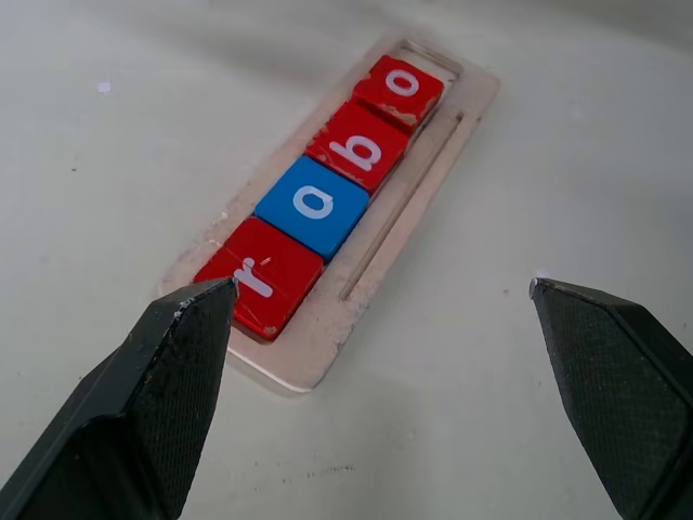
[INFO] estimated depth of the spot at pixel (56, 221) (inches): 6
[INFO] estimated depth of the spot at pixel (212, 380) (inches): 3
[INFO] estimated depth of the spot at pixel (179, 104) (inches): 7
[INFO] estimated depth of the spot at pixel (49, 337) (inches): 5
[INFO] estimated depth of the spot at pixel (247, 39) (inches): 8
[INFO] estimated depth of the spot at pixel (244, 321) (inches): 5
